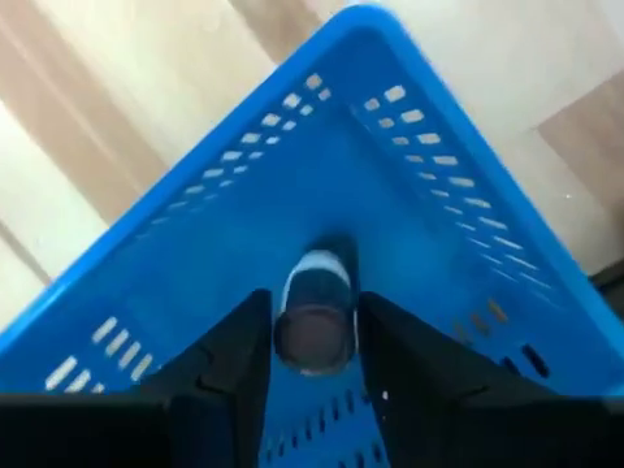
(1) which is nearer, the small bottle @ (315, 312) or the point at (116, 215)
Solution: small bottle @ (315, 312)
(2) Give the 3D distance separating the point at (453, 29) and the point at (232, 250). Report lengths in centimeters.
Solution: 10.7
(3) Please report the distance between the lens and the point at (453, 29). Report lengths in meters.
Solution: 0.138
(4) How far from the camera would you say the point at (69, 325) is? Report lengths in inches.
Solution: 5.7
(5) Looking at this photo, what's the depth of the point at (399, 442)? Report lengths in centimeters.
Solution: 8.0
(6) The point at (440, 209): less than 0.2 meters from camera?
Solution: Yes.
